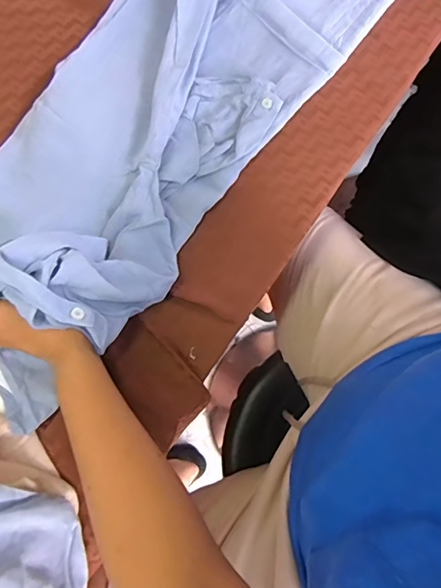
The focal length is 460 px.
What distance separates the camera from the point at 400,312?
0.527 metres

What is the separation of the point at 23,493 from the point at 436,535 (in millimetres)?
304

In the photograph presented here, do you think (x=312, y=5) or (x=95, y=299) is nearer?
(x=95, y=299)

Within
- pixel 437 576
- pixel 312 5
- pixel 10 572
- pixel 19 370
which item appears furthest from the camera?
pixel 312 5

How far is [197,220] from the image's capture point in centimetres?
45.9

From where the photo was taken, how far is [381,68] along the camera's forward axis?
19.34 inches

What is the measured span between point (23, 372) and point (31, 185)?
0.588ft

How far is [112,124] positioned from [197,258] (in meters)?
0.157

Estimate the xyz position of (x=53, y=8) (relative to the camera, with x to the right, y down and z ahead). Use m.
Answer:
(-0.183, -0.315, 0.492)

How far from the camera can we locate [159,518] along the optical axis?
33.0 centimetres

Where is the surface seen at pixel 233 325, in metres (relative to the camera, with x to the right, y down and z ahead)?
(0.013, 0.029, 0.455)

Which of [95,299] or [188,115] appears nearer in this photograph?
[95,299]

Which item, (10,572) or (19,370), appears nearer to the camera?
(10,572)

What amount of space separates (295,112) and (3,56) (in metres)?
0.321

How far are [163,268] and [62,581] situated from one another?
10.75 inches

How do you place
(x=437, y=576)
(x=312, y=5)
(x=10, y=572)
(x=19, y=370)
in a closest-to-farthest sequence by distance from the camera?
(x=437, y=576) < (x=10, y=572) < (x=19, y=370) < (x=312, y=5)

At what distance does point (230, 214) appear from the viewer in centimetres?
47.7

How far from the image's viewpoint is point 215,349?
0.455 m

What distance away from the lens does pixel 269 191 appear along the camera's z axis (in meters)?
0.480

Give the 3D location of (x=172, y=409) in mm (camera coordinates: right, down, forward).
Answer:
(-46, 109, 450)

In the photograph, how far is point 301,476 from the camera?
18.10 inches

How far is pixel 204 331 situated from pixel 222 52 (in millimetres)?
300

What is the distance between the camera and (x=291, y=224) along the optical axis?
47.7cm
